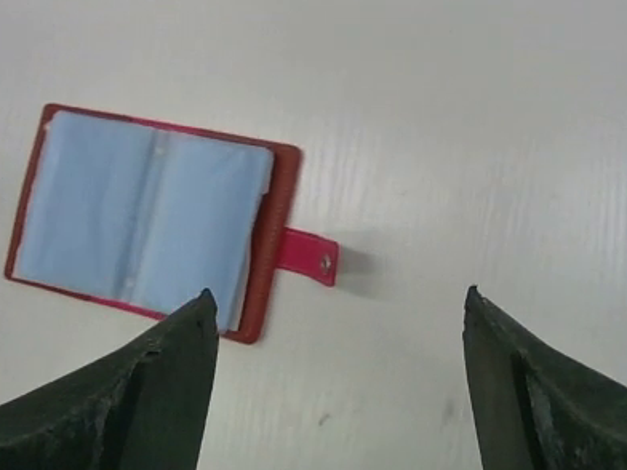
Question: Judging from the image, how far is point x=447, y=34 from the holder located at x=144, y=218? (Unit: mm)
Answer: 182 millimeters

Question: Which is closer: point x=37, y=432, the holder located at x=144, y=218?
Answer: point x=37, y=432

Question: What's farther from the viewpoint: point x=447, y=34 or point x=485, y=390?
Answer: point x=447, y=34

